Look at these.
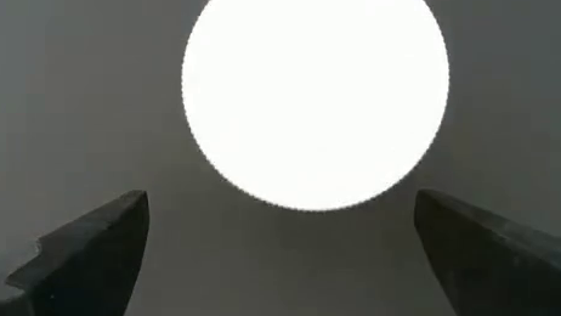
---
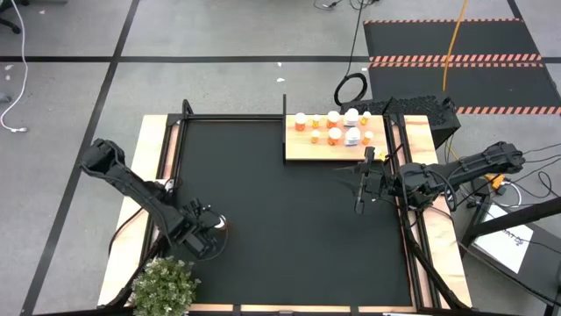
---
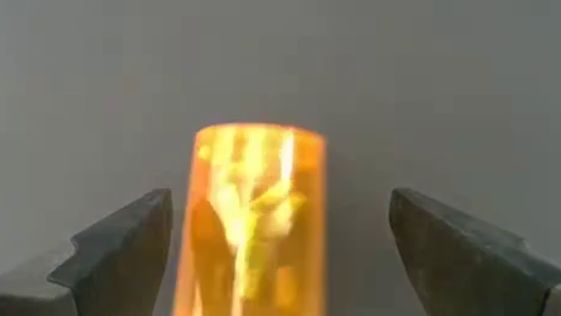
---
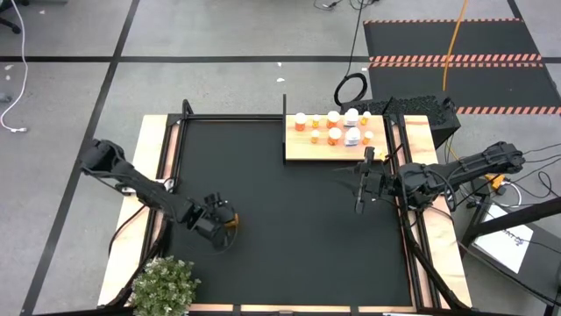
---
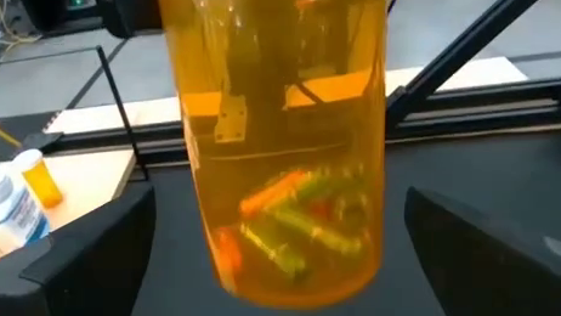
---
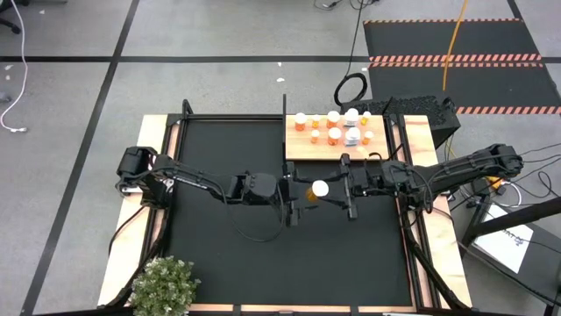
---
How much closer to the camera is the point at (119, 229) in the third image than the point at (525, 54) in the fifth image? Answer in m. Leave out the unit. 2.170
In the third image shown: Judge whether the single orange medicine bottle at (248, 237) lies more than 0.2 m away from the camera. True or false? False.
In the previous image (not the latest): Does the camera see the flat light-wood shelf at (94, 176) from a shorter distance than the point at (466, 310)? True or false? False.
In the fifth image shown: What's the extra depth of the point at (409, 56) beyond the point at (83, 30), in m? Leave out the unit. 2.240
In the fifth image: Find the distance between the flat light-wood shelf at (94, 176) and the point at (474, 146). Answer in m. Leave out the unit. 0.431
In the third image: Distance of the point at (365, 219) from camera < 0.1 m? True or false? False.
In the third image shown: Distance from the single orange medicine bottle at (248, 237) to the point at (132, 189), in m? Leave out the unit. 0.070
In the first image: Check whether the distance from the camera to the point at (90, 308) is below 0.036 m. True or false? False.
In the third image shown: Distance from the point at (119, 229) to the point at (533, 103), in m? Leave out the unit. 0.152
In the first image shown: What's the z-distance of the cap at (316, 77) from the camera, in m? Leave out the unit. 0.075
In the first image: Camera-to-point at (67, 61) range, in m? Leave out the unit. 0.139
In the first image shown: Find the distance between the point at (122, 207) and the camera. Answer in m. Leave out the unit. 0.088
